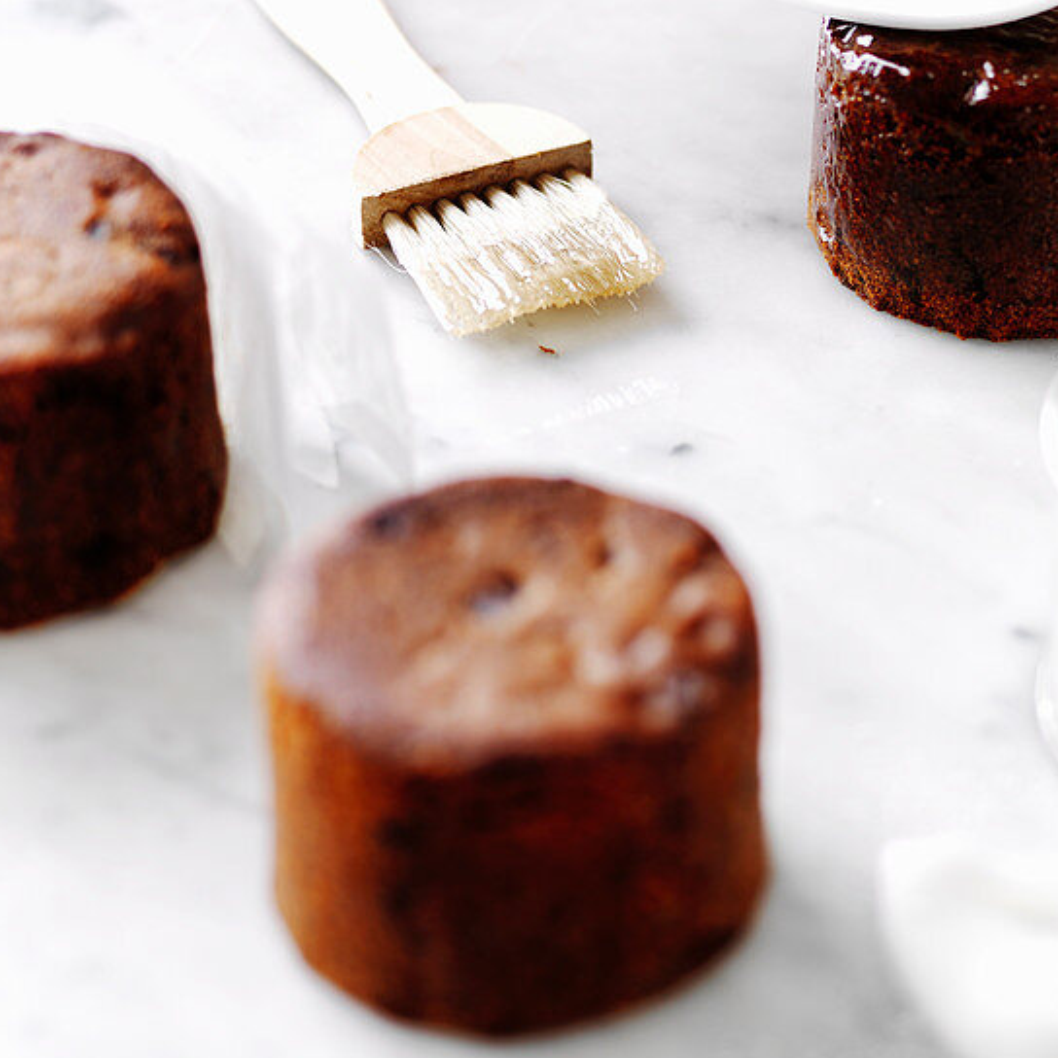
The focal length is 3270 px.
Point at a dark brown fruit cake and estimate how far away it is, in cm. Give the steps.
Position in the image: (510, 751)
Opposite edges: (506, 477), (524, 1029)
Size in the image = sqrt((524 - 506)^2 + (1029 - 477)^2) = 552 px
Physical size ≈ 9.7 cm
Depth = focal length * physical size / size in the image = 3270 * 9.7 / 552 = 57.5 cm
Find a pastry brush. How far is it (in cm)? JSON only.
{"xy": [426, 141], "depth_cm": 76.6}
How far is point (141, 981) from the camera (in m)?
0.593
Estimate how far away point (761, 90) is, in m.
0.836
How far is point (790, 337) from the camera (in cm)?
74.4
